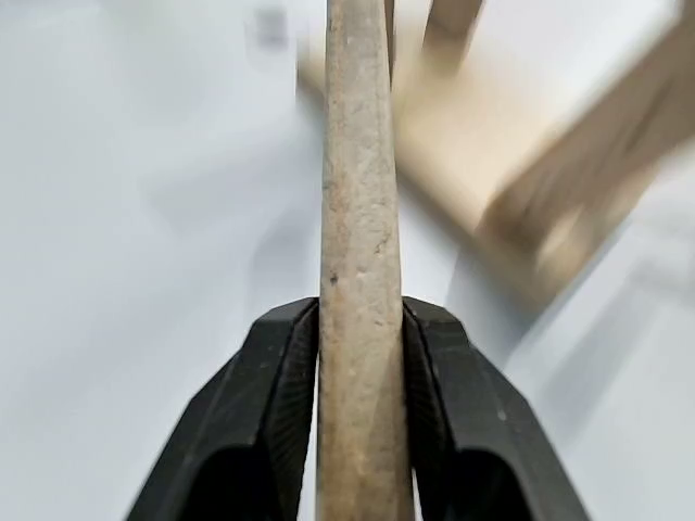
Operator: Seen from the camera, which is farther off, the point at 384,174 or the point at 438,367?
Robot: Comparing how far the point at 384,174 and the point at 438,367 are from the camera, the farther is the point at 384,174.
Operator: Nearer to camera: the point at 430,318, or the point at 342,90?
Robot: For the point at 430,318 versus the point at 342,90, closer to the camera is the point at 430,318.
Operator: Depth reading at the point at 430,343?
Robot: The depth of the point at 430,343 is 6.9cm.
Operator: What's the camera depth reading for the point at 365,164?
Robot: The estimated depth of the point at 365,164 from the camera is 10.2cm.
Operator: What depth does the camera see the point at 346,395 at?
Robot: The range from the camera to the point at 346,395 is 7.6cm.
